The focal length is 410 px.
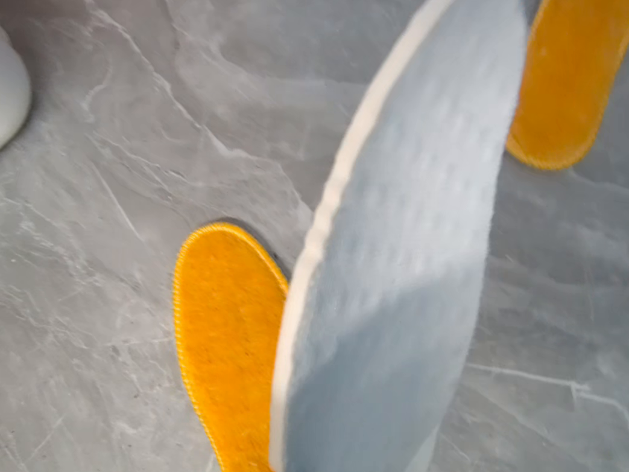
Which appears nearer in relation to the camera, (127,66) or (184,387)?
(184,387)

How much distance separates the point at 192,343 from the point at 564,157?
0.238 meters

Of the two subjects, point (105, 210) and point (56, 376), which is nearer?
point (56, 376)

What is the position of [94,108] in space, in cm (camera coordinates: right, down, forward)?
(-15.8, -8.4, 29.0)

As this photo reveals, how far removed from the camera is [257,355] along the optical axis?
229mm

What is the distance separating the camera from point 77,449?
0.230m

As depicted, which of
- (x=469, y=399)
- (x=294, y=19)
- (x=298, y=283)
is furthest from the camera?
(x=294, y=19)

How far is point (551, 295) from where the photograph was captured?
232mm

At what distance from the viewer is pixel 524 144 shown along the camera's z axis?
0.246 metres

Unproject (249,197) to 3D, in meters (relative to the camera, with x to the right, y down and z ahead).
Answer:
(-0.042, -0.022, 0.263)

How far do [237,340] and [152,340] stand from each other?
57mm

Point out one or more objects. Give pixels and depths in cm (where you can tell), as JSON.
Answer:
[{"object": "orange insole", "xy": [228, 328], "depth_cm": 23.5}, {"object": "white insole", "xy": [404, 265]}]

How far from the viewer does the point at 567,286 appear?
0.762ft

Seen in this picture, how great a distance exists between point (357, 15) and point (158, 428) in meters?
0.280

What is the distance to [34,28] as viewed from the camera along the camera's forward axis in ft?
1.029

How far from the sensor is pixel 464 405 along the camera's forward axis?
0.221 meters

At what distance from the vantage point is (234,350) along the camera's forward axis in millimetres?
231

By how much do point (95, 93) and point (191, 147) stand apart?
86mm
